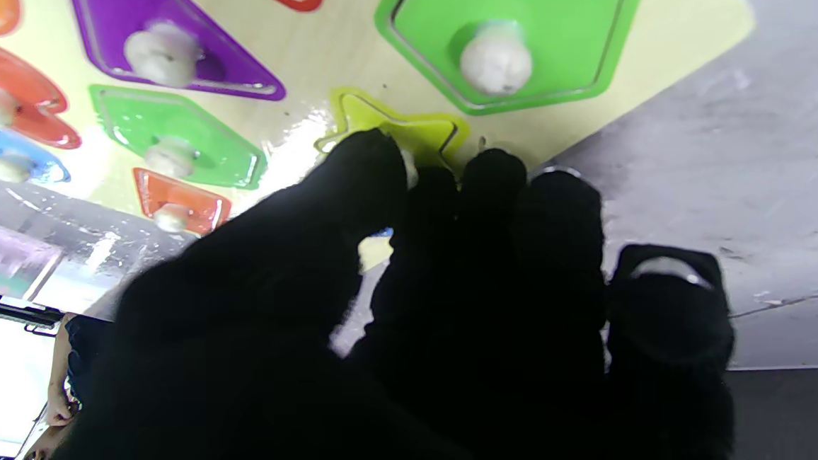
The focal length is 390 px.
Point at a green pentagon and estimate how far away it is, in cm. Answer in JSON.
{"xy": [560, 14], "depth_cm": 7.2}
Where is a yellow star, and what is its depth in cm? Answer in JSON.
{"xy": [422, 134], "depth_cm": 10.7}
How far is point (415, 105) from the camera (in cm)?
9.8
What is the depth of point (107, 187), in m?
0.167
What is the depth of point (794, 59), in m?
0.077
